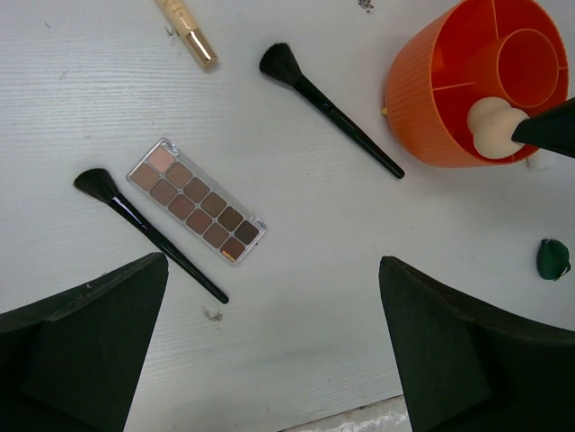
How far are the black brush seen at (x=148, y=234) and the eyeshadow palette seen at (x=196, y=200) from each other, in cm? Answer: 5.3 centimetres
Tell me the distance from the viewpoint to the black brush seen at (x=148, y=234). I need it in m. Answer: 0.318 metres
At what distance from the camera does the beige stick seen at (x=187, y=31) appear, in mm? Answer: 308 millimetres
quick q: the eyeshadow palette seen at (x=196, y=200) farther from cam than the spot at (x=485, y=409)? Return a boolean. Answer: true
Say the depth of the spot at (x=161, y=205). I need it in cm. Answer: 32.3 centimetres
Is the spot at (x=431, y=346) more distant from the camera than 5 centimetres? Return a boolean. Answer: true
